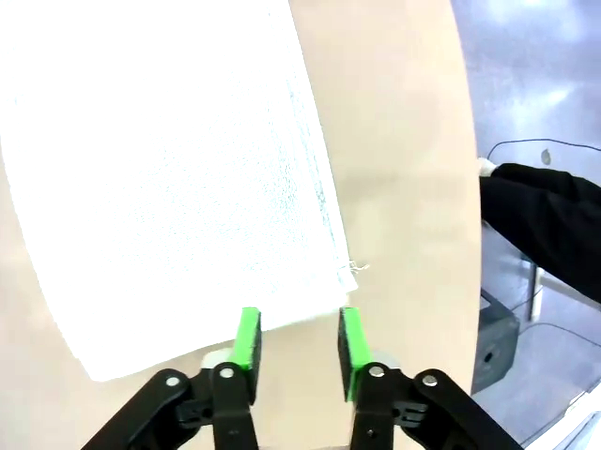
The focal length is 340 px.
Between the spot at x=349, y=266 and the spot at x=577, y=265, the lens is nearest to the spot at x=349, y=266.
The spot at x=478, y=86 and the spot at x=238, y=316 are 1.405 m apart.
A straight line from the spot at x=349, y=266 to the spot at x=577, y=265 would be 0.730 m long.
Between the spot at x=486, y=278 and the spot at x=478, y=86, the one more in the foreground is the spot at x=478, y=86.
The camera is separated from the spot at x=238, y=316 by 0.198 m.
